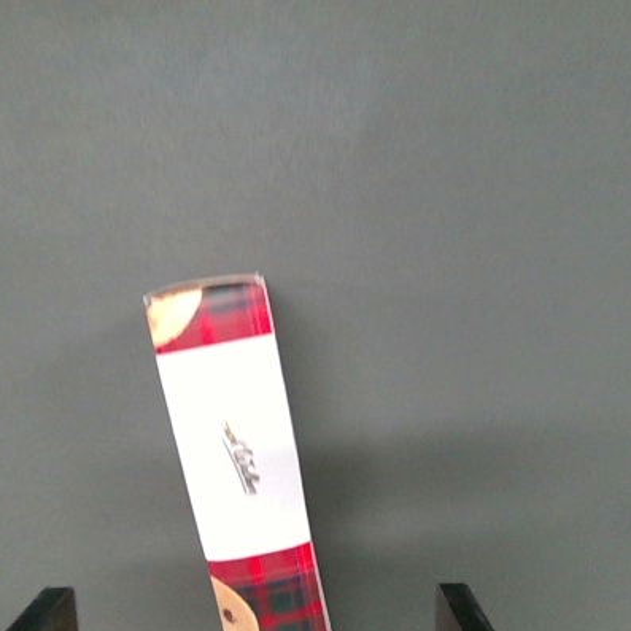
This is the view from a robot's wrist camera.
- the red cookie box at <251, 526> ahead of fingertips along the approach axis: 6 centimetres
